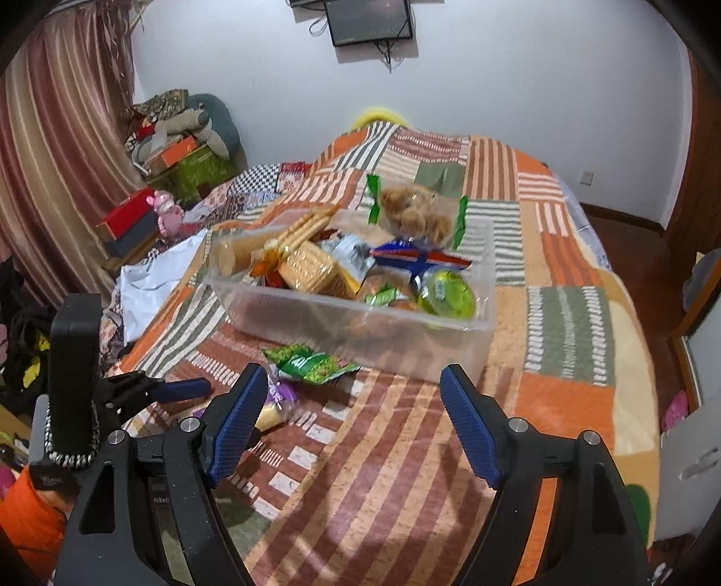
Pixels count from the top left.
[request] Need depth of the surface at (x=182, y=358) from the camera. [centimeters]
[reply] 27.3
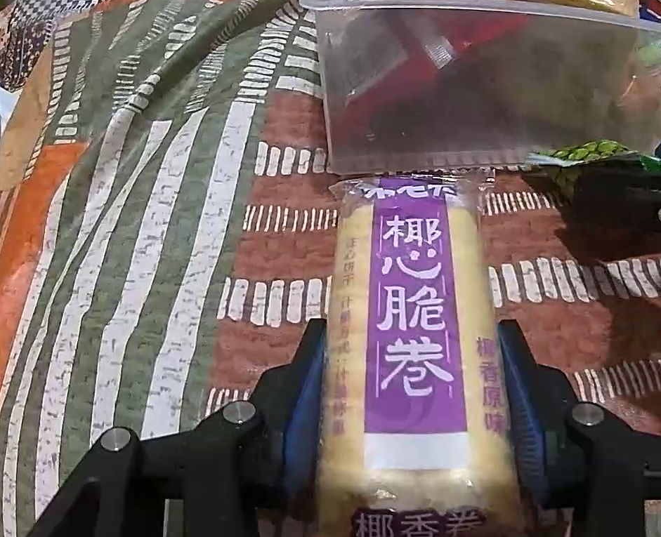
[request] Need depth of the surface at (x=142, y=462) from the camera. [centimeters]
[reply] 7.6
